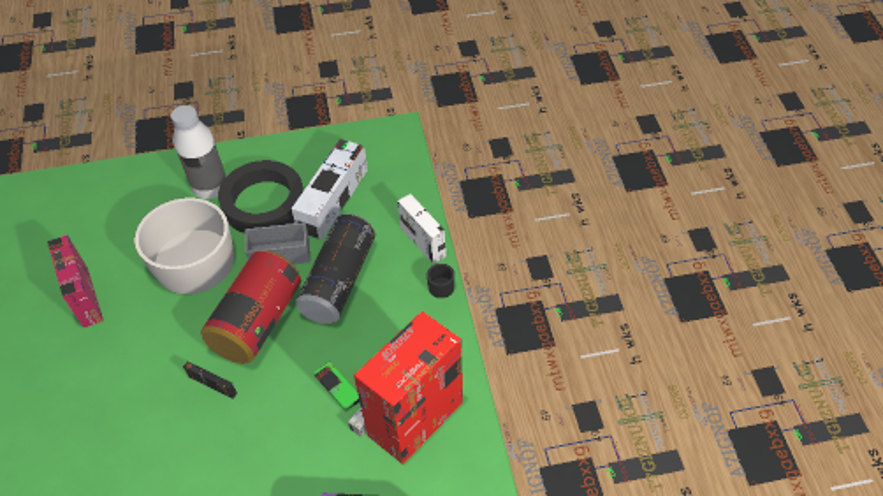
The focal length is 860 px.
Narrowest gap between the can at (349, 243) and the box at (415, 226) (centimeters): 4
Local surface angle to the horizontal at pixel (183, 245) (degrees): 1
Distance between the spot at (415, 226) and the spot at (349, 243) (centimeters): 9
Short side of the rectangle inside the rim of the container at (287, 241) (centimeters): 3
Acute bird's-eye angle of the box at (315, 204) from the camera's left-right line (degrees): 66
